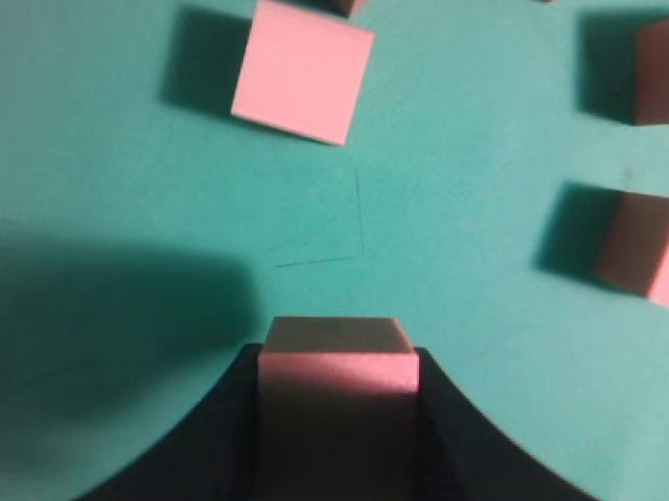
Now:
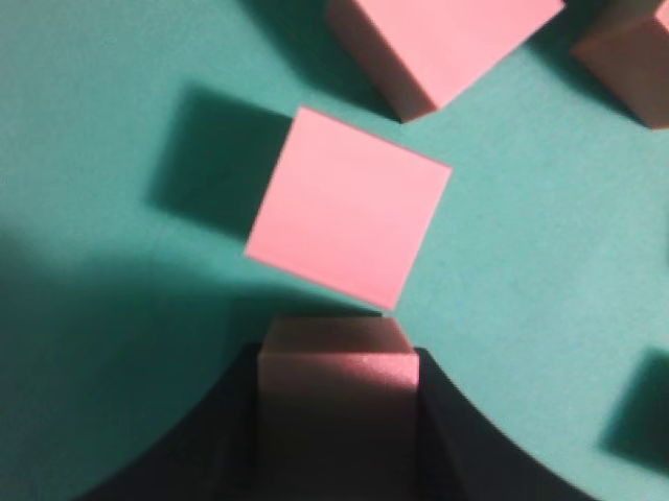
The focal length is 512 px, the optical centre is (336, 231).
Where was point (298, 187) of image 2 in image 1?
[264, 57]
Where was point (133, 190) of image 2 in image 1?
[149, 91]
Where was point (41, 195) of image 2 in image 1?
[82, 102]
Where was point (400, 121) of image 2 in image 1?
[347, 16]
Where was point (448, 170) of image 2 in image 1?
[372, 36]
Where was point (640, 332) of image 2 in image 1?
[555, 168]
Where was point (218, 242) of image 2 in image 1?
[218, 126]
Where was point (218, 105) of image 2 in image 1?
[205, 18]
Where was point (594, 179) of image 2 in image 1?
[506, 47]
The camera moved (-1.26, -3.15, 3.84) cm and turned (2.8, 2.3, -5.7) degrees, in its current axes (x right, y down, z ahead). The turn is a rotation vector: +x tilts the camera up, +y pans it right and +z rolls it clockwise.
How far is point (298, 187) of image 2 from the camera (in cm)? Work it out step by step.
In image 1: (264, 57)
Lens distortion: small
With the camera's turn undone = (264, 57) rotated by (-2.8, -2.3, 5.7) degrees = (261, 76)
Parallax in y = 76 - 187 = -111 px
Pixels from centre = 76 - 231 = -155 px
Depth = (focal length * move down - pixels from centre * move ahead) / parallax = (512 * (-3.15) - (-155) * 3.84) / (-111) = (-1612.8 - (-595.2)) / (-111) = -1017.6 / (-111) = 9.2 cm
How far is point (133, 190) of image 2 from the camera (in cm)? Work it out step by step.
In image 1: (149, 91)
Lens distortion: small
With the camera's turn undone = (149, 91) rotated by (-2.8, -2.3, 5.7) degrees = (142, 97)
Parallax in y = 97 - 190 = -93 px
Pixels from centre = 97 - 231 = -134 px
Depth = (focal length * move down - pixels from centre * move ahead) / parallax = (512 * (-3.15) - (-134) * 3.84) / (-93) = (-1612.8 - (-514.56)) / (-93) = -1098.24 / (-93) = 11.8 cm
